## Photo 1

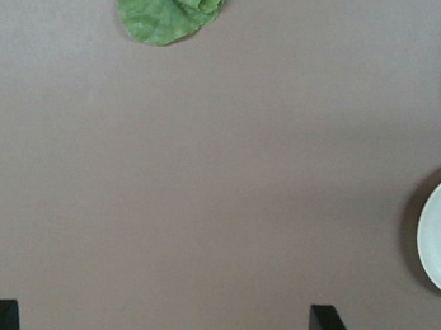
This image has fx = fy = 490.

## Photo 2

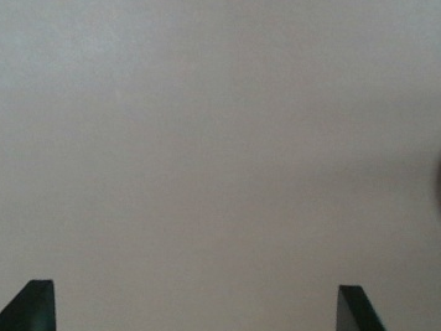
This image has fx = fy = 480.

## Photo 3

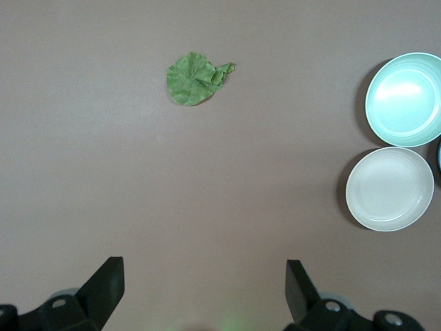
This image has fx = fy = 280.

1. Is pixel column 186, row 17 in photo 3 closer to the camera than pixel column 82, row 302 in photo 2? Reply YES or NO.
YES
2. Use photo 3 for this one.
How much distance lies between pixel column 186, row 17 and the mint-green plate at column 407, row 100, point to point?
51.7 cm
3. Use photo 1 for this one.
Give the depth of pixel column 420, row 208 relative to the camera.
65.6 cm
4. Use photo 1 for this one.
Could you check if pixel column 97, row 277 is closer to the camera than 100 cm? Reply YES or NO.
YES
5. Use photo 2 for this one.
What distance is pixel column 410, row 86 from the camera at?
60.2 cm
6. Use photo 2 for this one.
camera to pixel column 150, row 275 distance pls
67.3 cm
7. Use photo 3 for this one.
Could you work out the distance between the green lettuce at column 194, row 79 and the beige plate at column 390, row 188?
51.2 cm
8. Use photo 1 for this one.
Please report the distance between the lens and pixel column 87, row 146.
62.3 cm
